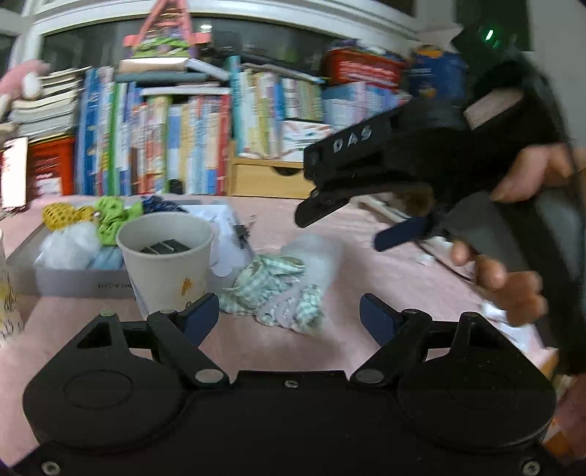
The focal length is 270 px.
In this image, is the paper cup at [168, 256] over 30 cm away from the camera?
no
Looking at this photo, what's the depth of the spot at [186, 93]? (Unit: centimetres) Digits only.
50.1
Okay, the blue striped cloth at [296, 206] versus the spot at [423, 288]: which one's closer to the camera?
not in view
